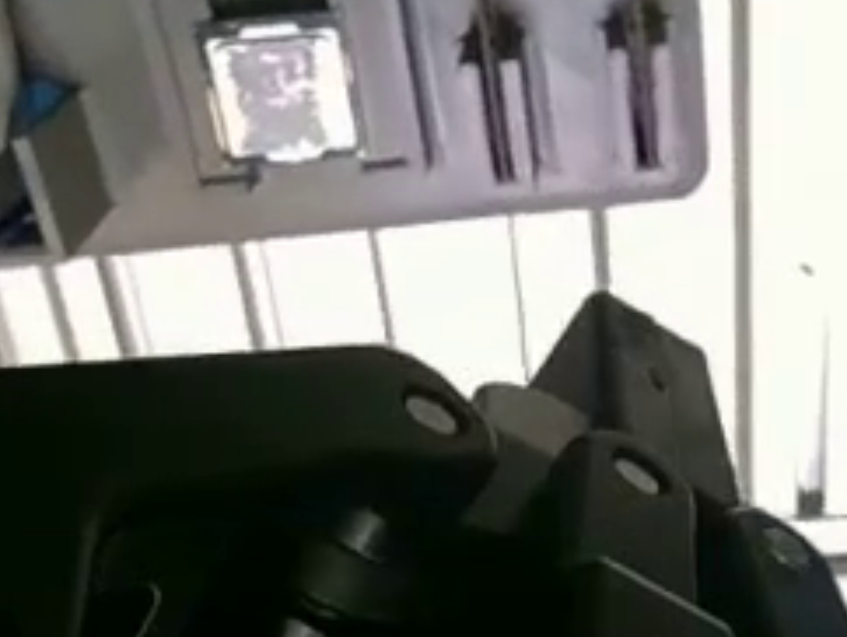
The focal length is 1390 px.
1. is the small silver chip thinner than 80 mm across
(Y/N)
Y
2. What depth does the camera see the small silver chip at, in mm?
From the look of it, the small silver chip is 344 mm from the camera.
